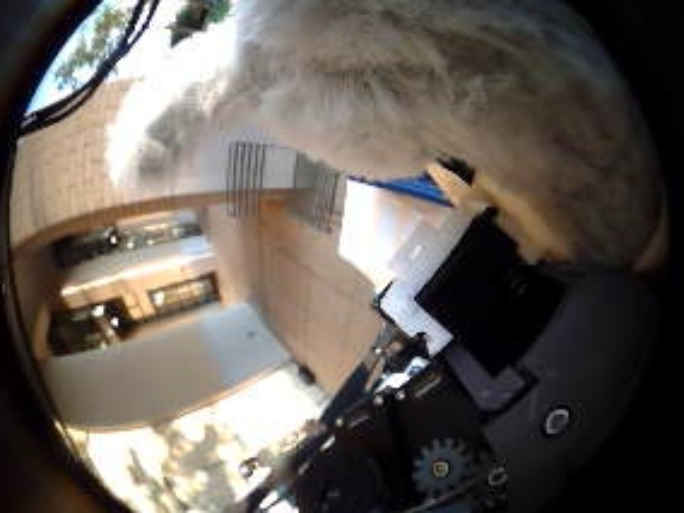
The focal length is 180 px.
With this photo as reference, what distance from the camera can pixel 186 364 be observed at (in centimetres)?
226.7

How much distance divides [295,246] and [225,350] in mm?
2591

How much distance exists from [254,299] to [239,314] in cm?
49.2

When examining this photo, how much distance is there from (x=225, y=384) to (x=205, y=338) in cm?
108.3

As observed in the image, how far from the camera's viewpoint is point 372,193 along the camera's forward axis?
1.355 ft

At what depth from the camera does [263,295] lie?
3.202m

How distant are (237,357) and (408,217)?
12.099 ft

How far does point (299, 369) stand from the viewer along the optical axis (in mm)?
2841

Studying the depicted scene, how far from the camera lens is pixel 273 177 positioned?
1281 millimetres

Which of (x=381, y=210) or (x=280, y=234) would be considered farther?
(x=280, y=234)

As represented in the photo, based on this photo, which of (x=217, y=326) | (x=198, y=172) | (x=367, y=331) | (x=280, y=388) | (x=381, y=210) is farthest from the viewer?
(x=217, y=326)

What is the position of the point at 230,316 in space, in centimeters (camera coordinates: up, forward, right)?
(-137.5, 351.8, -243.8)

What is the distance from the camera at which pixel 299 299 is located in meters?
2.318

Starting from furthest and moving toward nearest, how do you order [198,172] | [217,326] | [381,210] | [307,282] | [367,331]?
1. [217,326]
2. [307,282]
3. [367,331]
4. [198,172]
5. [381,210]

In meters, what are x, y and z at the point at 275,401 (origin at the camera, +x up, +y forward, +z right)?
(-2.329, 2.345, -1.007)

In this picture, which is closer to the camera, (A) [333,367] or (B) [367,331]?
(B) [367,331]

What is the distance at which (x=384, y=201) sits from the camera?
0.399 meters

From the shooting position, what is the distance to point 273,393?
2.433 m

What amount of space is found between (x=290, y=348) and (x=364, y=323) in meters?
2.047

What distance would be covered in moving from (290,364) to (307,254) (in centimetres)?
229.5

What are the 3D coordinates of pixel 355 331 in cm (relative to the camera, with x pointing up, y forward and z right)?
(-74.7, 176.3, 13.6)

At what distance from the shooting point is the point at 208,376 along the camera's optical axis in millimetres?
2272
